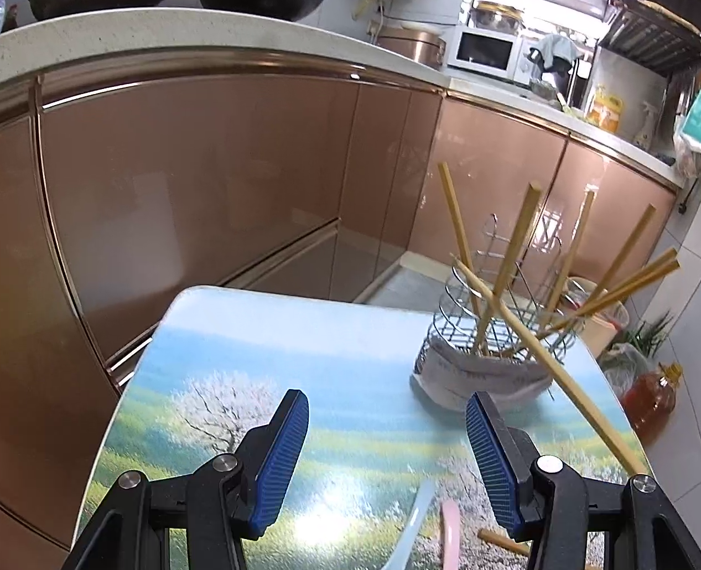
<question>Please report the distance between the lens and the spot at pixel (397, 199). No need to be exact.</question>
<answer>Depth: 105 centimeters.</answer>
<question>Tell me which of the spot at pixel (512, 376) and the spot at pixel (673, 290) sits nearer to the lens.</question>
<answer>Looks like the spot at pixel (512, 376).</answer>
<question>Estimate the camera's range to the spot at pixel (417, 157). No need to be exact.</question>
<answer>Its depth is about 105 centimeters.</answer>
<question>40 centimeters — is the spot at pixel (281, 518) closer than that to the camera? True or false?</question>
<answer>True</answer>
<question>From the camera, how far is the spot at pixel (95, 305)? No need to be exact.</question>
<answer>I'd estimate 30 centimeters.</answer>
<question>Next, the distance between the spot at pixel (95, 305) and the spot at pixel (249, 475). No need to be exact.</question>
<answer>Close to 35 centimeters.</answer>
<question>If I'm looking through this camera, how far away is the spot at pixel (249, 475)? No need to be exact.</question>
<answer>7 centimeters.</answer>
